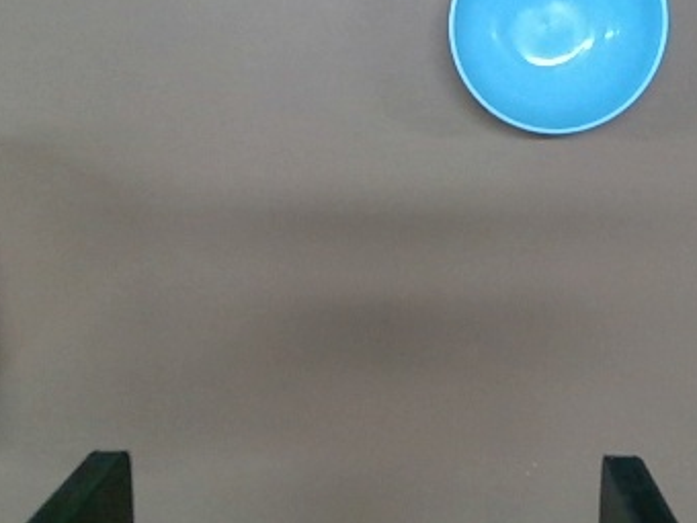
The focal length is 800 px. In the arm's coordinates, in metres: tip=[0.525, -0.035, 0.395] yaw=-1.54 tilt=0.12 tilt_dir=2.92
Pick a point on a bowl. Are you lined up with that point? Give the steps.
Bowl: at (558, 5)
Where the gripper would land: (423, 145)
Offset right in the picture: about 0.091 m
Offset up in the picture: about 0.094 m
Picture right, in the arm's axes = (cos(yaw), sin(yaw)) = (cos(-1.54), sin(-1.54)) = (0.031, -1.000)
Picture up, in the arm's axes = (-sin(yaw), cos(yaw)) = (1.000, 0.031)
Move = offset right * picture right + offset up * picture up = 0.091 * (0.031, -1.000) + 0.094 * (1.000, 0.031) = (0.097, -0.088) m
Target = tip + move = (0.525, -0.035) + (0.097, -0.088) = (0.622, -0.123) m
Distance to move = sqrt(0.097^2 + (-0.088)^2) = 0.131 m
Lined up (within 0.02 m)? 0.131 >= 0.02, so no
